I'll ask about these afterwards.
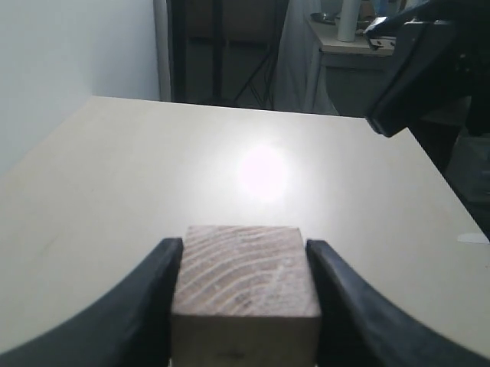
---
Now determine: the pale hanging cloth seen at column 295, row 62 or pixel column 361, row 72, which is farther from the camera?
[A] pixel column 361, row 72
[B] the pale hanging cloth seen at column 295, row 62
[B] the pale hanging cloth seen at column 295, row 62
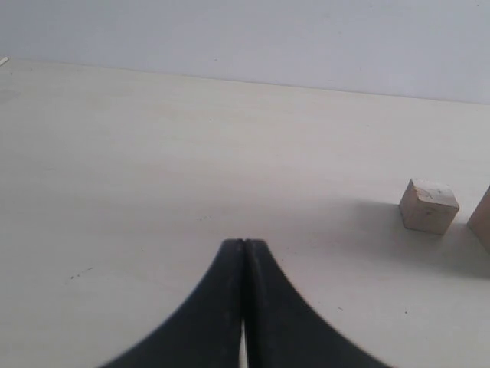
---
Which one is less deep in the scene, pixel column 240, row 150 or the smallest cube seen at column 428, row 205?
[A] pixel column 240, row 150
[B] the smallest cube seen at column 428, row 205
[B] the smallest cube seen at column 428, row 205
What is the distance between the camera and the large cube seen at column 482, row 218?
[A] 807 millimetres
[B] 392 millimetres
[B] 392 millimetres
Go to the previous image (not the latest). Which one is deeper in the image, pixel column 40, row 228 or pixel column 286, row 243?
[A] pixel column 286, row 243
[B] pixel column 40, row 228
[B] pixel column 40, row 228
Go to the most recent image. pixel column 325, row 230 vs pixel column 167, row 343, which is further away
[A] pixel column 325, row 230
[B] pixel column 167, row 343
[A] pixel column 325, row 230
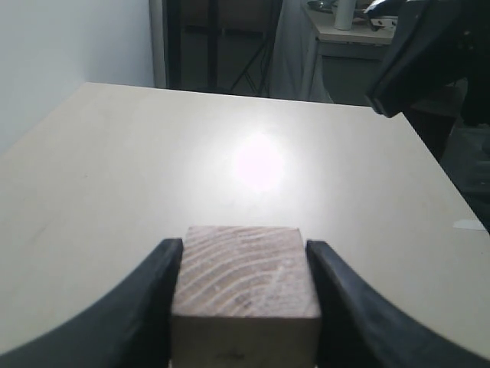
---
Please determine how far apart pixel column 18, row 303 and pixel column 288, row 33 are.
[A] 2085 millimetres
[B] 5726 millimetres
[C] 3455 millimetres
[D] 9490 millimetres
[A] 2085 millimetres
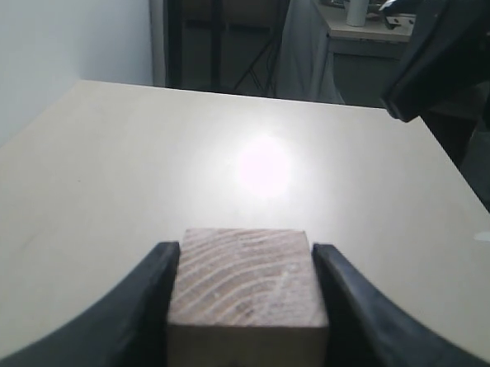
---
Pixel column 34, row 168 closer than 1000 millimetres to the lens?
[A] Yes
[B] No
[A] Yes
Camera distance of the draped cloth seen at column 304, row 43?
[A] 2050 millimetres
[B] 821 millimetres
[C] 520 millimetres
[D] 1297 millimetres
[A] 2050 millimetres
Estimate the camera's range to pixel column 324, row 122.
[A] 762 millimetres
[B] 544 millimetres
[A] 762 millimetres
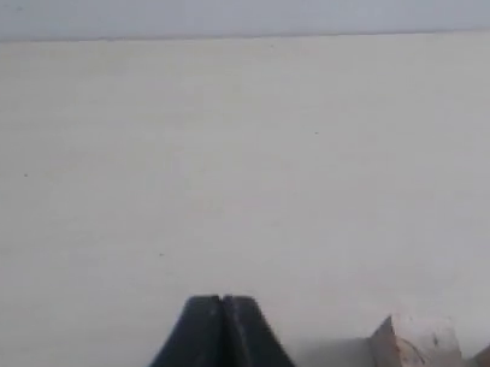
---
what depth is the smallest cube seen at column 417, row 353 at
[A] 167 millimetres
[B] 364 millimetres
[B] 364 millimetres
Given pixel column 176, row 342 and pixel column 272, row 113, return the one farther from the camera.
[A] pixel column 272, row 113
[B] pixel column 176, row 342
[A] pixel column 272, row 113
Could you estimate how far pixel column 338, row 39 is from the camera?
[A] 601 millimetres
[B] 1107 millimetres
[A] 601 millimetres
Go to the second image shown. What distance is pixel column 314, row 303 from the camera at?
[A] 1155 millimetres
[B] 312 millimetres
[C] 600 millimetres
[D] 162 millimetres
[B] 312 millimetres
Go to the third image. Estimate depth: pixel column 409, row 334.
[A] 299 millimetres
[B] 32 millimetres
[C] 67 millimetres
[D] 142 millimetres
[C] 67 millimetres
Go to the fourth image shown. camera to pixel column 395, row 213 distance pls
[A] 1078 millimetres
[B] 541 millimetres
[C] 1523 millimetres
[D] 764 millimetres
[B] 541 millimetres
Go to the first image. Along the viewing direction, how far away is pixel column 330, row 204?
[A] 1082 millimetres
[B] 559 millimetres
[B] 559 millimetres
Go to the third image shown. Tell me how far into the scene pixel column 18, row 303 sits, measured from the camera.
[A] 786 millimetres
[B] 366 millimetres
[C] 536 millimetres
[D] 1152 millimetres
[B] 366 millimetres
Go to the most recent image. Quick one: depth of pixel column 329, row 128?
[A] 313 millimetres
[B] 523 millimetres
[B] 523 millimetres
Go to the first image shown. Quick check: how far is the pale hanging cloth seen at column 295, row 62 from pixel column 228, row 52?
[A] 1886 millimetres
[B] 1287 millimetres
[B] 1287 millimetres
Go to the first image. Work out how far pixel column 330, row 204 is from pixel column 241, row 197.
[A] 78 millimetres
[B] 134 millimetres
[B] 134 millimetres
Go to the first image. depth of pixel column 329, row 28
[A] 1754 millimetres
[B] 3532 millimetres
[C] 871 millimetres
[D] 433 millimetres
[A] 1754 millimetres
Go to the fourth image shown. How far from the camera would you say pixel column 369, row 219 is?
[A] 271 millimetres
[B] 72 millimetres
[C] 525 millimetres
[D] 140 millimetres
[C] 525 millimetres
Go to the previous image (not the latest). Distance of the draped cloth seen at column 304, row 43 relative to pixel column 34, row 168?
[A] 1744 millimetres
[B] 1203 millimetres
[A] 1744 millimetres
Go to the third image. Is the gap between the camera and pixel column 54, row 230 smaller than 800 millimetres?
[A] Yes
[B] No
[A] Yes
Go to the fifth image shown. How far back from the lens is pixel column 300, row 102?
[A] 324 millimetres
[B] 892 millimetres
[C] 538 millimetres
[C] 538 millimetres
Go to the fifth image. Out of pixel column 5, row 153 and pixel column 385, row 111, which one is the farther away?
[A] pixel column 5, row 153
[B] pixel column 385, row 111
[B] pixel column 385, row 111
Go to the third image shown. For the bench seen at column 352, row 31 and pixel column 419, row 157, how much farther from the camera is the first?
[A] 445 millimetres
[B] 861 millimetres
[B] 861 millimetres
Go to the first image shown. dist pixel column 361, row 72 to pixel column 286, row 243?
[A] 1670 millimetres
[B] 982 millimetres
[A] 1670 millimetres
